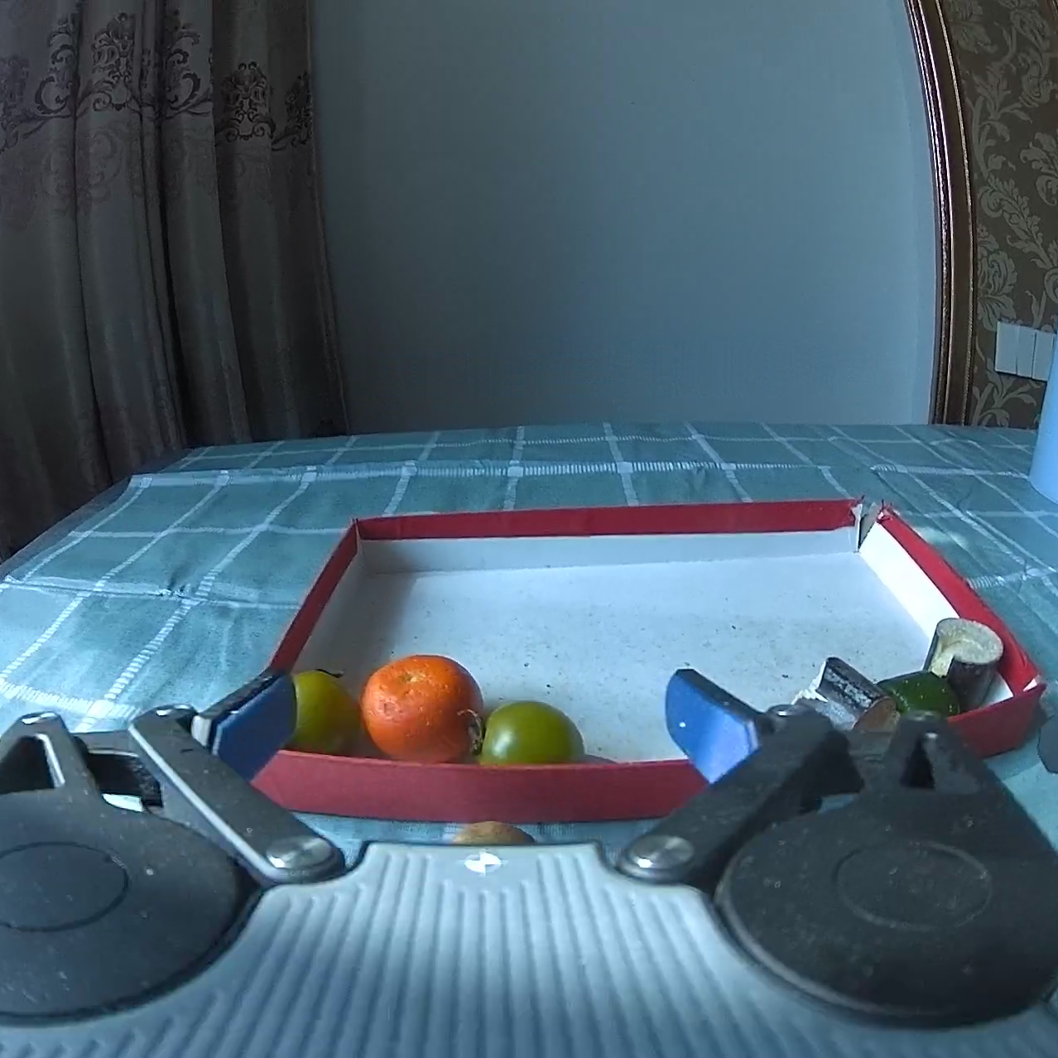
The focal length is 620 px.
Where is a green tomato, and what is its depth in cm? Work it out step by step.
Location: (522, 733)
Opposite edges: (484, 733), (579, 733)
Size in pixels = 579 − 484 = 95 px
Actual size ≈ 3.1 cm
Depth = focal length × actual size ÷ size in pixels = 620 × 3.1 ÷ 95 = 20.2 cm
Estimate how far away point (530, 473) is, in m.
0.51
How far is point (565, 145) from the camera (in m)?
1.00
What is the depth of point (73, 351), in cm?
70.8
